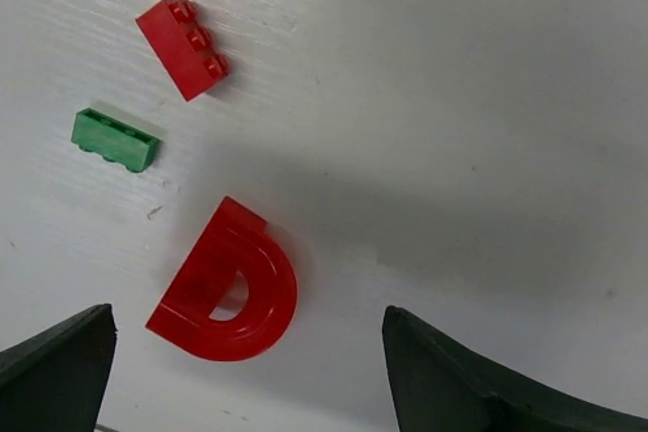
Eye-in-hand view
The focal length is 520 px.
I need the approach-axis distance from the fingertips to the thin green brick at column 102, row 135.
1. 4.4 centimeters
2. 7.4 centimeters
1.
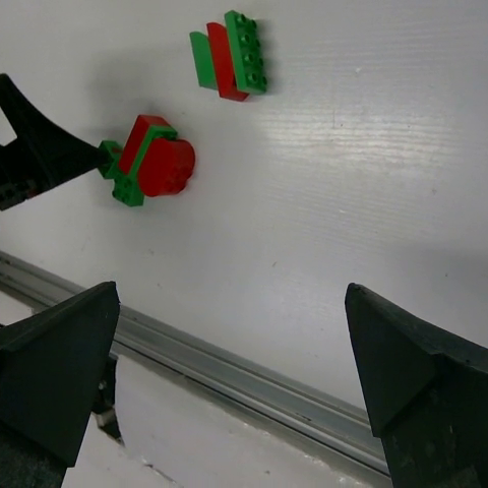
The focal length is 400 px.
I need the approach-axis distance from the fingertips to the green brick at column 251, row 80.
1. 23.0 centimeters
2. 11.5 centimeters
1.
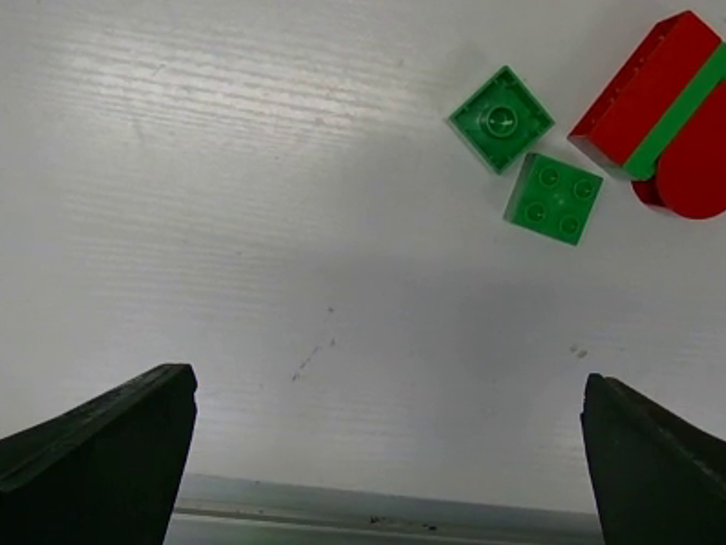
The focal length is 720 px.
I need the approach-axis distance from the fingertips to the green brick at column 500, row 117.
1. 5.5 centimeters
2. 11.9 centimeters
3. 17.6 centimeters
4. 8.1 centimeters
3.
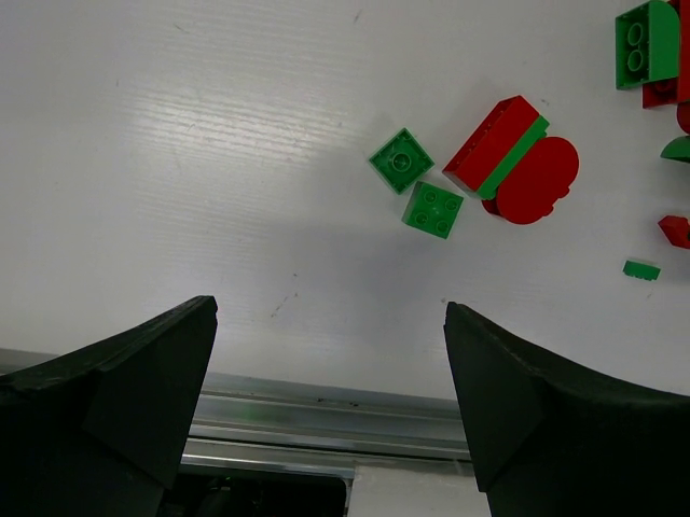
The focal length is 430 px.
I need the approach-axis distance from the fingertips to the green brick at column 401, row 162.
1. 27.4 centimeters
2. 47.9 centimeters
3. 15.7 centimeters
3.
